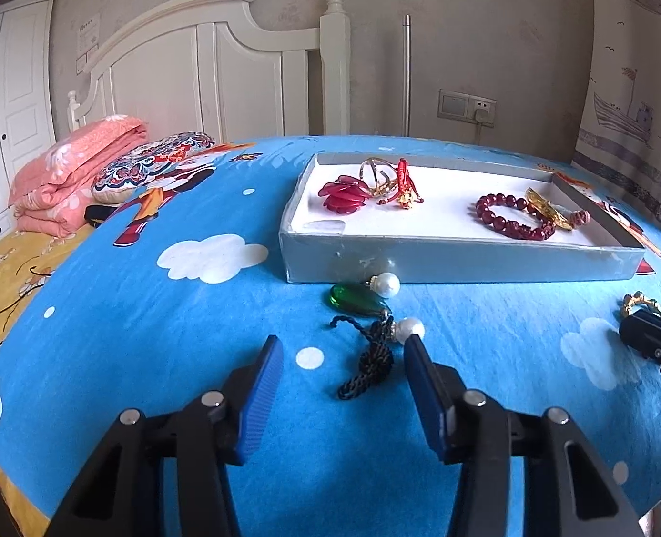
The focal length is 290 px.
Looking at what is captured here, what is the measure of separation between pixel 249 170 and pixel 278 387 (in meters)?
0.303

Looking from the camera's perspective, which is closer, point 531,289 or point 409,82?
point 531,289

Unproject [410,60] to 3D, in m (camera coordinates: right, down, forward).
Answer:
(0.200, -0.543, 0.605)

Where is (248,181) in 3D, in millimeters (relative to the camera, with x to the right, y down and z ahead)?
(-96, -101, 321)

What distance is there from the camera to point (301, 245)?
15.4cm

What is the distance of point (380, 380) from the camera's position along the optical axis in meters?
0.116

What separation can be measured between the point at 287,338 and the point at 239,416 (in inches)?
2.79

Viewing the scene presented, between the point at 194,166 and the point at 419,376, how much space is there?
16.28 inches

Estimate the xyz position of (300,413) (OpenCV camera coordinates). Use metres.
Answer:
(-0.012, 0.057, 0.106)

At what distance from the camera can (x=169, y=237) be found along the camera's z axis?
8.93 inches

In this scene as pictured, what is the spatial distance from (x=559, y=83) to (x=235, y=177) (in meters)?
0.941

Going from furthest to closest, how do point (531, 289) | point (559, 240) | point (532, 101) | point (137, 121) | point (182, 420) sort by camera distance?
point (137, 121) > point (532, 101) > point (559, 240) > point (531, 289) > point (182, 420)

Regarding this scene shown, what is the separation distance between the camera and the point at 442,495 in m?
0.074

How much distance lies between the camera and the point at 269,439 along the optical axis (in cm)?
9.7

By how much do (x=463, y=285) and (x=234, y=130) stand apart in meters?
0.947

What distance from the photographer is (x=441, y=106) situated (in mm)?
722

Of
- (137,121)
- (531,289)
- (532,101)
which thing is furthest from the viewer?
(137,121)

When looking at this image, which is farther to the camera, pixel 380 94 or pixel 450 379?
pixel 380 94

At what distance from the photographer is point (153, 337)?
138mm

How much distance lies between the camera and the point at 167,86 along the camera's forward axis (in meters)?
0.819

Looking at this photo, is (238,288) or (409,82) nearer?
(238,288)

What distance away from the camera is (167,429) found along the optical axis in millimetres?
65

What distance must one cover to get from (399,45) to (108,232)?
33.02 inches
